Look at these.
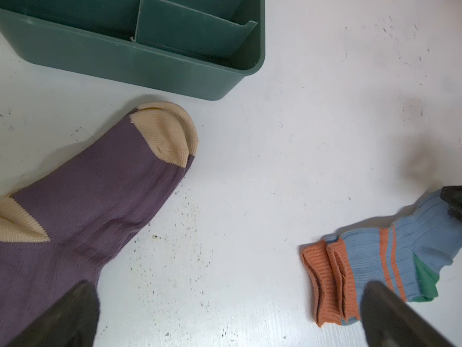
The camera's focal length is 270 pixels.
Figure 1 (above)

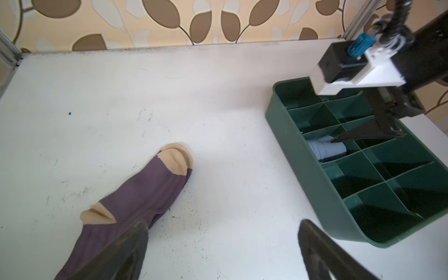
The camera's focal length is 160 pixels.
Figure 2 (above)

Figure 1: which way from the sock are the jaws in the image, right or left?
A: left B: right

B

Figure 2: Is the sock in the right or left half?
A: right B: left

B

